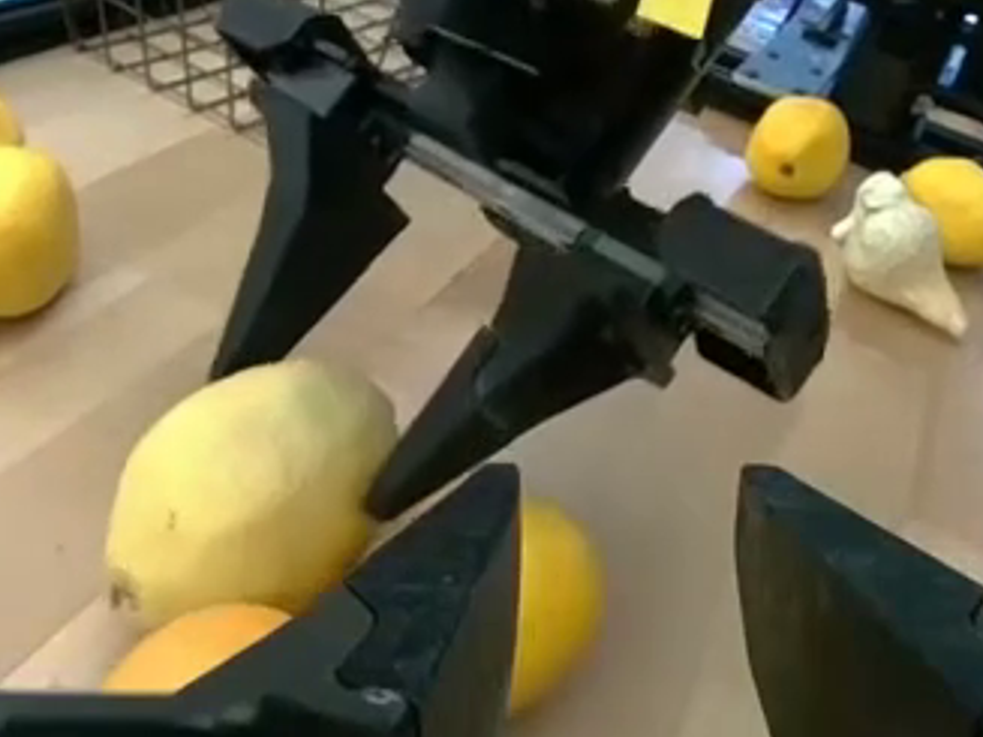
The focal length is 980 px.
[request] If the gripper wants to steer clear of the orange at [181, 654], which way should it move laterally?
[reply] Right.
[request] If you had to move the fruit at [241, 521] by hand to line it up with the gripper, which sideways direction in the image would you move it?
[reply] Right.
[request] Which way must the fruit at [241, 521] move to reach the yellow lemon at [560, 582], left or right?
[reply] Right.
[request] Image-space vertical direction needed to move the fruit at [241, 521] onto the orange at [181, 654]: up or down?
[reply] Down.
